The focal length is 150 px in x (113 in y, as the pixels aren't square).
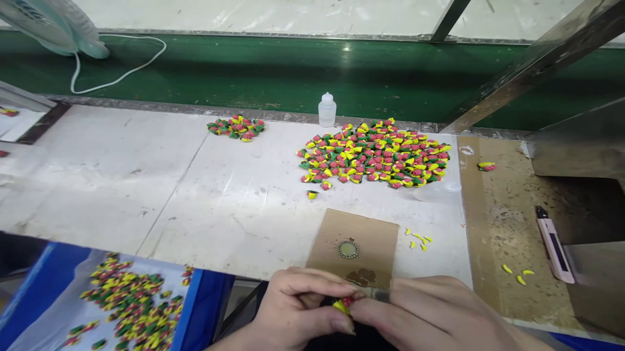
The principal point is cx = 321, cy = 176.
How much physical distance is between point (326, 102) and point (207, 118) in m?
0.305

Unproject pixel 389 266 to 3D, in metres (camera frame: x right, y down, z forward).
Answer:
(0.106, 0.185, 0.237)

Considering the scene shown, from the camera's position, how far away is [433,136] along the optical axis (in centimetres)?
32.8

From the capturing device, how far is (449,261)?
24.1cm

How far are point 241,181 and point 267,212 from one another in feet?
0.329

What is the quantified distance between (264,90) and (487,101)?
0.474m

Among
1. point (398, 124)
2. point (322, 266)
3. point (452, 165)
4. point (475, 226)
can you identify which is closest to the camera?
point (322, 266)

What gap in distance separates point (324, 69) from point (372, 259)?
0.596 meters

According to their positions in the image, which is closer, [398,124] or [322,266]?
[322,266]

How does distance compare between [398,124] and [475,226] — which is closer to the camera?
[475,226]

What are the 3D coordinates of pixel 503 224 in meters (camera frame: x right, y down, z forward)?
(0.312, 0.109, 0.261)

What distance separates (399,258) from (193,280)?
0.450 meters

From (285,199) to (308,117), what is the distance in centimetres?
25.6

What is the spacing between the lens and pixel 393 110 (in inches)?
14.50

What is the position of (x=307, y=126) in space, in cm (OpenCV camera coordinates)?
(-3.2, -15.2, 35.3)

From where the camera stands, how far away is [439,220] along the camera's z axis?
0.264m

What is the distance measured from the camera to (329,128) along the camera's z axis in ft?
1.135

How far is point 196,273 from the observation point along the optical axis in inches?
13.63

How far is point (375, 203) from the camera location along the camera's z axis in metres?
0.281

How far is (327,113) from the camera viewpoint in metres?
0.301

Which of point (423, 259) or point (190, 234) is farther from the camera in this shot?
point (190, 234)

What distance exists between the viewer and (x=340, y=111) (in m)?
0.375

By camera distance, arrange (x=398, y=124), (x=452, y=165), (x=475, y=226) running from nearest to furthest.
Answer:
1. (x=475, y=226)
2. (x=452, y=165)
3. (x=398, y=124)
